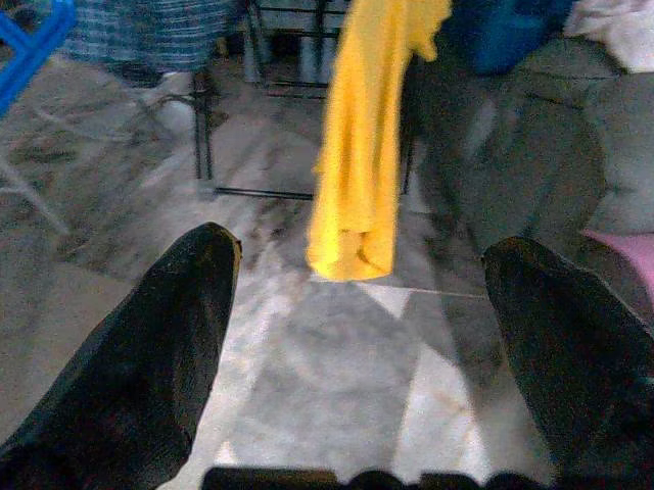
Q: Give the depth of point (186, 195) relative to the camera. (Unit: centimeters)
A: Approximately 116.8 cm.
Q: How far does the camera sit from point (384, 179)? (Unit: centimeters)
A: Approximately 63.2 cm.
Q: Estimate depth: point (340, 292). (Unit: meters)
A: Approximately 0.942 m.
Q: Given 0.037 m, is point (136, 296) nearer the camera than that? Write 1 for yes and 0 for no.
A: 0
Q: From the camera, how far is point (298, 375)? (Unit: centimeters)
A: Approximately 80.5 cm.
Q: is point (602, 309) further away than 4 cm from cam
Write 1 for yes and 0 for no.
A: 1
